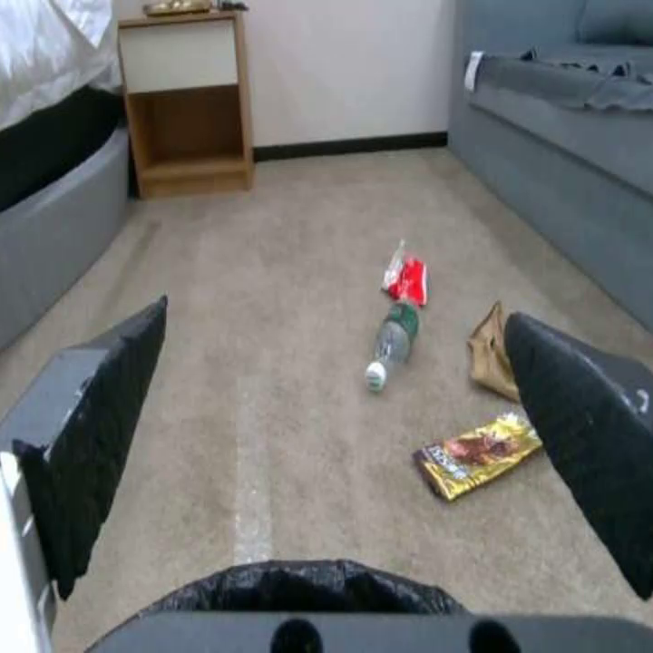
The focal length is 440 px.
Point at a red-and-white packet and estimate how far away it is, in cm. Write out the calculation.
Pixel: (405, 279)
Edge pixels: (388, 267), (426, 277)
Span in the image = √((426 − 388)² + (277 − 267)²) = 39 px
Physical span ≈ 8.7 cm
Depth = focal length × physical span / span in the image = 440 × 8.7 / 39 = 98.2 cm
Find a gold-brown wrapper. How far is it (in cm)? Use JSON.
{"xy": [456, 465], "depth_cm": 59.6}
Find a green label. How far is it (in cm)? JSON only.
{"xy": [402, 311], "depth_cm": 78.3}
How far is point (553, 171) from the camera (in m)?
1.051
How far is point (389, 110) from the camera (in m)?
1.813
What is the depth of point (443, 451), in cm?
61.6
